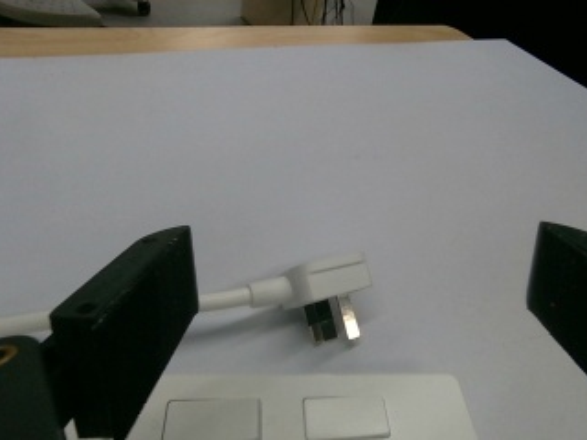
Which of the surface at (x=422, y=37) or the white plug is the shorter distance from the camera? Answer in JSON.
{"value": "white plug"}
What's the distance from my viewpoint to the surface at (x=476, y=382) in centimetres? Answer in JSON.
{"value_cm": 17.9}
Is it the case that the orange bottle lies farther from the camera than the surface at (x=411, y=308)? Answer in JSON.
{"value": null}
